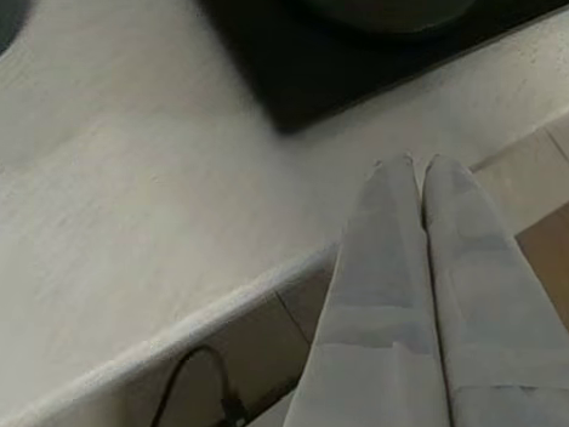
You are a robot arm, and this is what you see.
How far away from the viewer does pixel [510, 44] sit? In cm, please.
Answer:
48.4 cm
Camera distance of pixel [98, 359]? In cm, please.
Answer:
38.5 cm
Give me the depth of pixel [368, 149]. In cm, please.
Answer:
44.4 cm
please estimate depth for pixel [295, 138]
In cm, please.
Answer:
44.0 cm
